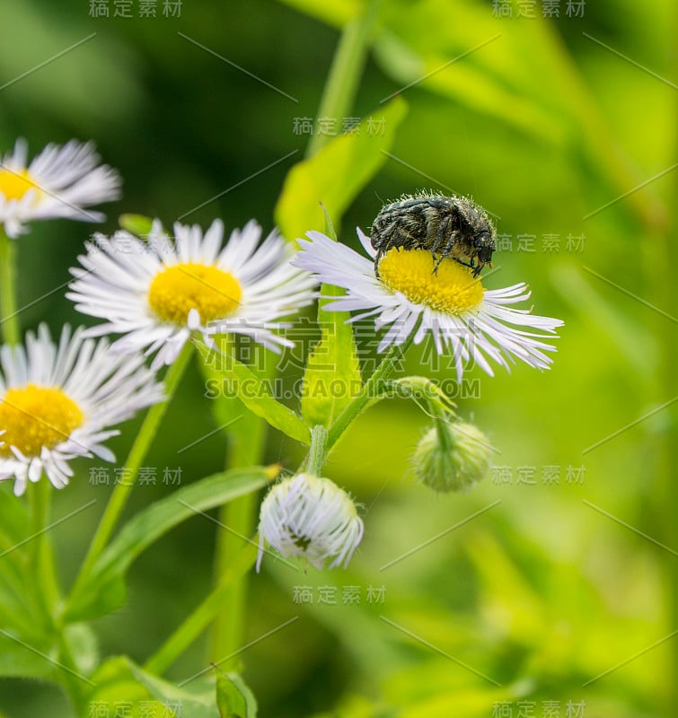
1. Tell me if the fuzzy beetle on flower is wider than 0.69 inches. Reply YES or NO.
NO
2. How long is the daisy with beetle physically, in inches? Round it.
1 inch
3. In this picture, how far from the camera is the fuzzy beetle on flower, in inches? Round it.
5 inches
